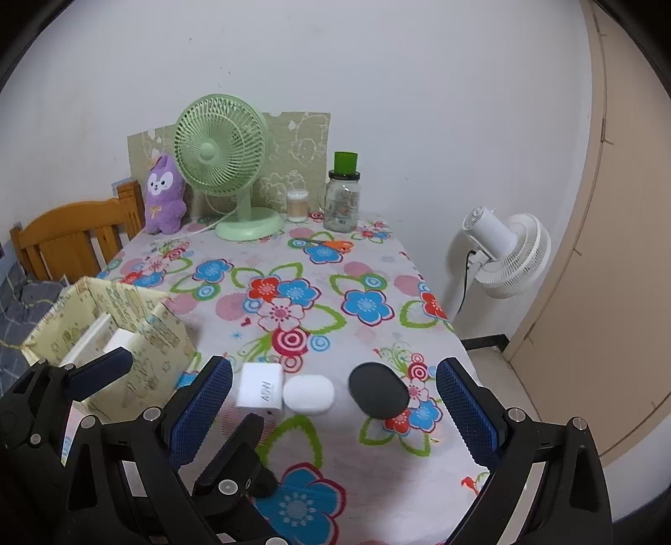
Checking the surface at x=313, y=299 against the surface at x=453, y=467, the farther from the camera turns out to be the surface at x=313, y=299.
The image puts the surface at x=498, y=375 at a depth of 44.2 inches.
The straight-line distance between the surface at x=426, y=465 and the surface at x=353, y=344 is 7.1 inches.
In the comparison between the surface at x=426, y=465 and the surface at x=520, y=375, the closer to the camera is the surface at x=426, y=465.
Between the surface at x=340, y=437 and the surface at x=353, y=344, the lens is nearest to the surface at x=340, y=437.
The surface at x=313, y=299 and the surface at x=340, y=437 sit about 8.7 inches from each other.
